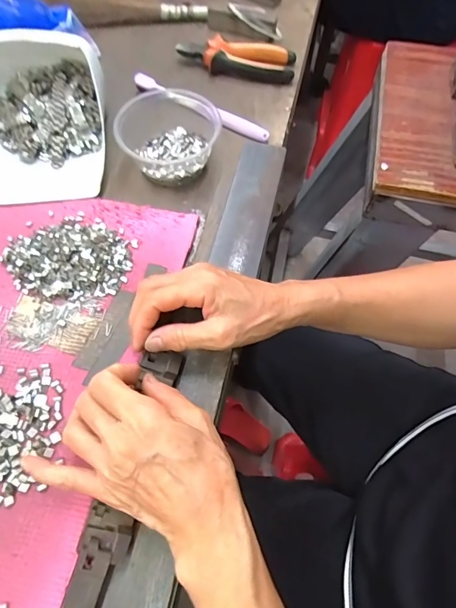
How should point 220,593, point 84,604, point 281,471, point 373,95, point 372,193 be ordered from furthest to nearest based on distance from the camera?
point 281,471
point 373,95
point 372,193
point 84,604
point 220,593

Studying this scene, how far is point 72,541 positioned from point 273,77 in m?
0.538

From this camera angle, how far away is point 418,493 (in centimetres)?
34.6

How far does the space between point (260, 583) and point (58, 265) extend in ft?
0.960

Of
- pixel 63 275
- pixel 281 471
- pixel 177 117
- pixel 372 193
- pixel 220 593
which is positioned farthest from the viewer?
pixel 281 471

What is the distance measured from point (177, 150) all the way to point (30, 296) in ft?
0.721

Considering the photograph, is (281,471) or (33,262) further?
(281,471)

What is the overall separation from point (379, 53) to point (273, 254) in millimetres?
592

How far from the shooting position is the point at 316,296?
1.059 ft

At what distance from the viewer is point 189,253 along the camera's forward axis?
0.393 meters

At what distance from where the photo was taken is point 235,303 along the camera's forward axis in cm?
30.1

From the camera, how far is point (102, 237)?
14.96 inches

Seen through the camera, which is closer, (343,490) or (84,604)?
(84,604)

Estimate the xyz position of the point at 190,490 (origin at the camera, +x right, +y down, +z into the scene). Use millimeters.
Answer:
(-23, 112, 238)

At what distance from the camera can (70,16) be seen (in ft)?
1.572

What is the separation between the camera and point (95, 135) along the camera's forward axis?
1.441 feet

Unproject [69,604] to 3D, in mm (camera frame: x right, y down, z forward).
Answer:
(-100, 189, 250)

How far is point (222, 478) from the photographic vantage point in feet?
0.816

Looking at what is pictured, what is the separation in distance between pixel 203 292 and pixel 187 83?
36.8 cm

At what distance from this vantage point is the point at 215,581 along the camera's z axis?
230 millimetres

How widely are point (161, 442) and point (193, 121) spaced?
1.161ft

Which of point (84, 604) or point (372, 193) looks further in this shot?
point (372, 193)

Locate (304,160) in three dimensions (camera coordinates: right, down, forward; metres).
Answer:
(0.272, -0.511, 1.418)
